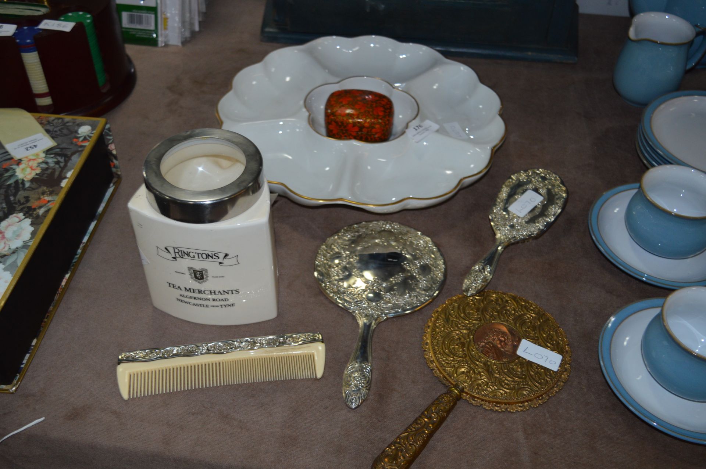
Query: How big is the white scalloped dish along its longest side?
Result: 309 millimetres
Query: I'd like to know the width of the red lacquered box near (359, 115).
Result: 71 millimetres
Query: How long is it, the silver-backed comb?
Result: 183 millimetres
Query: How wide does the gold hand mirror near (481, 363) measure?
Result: 119 millimetres
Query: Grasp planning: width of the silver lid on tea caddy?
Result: 95 millimetres
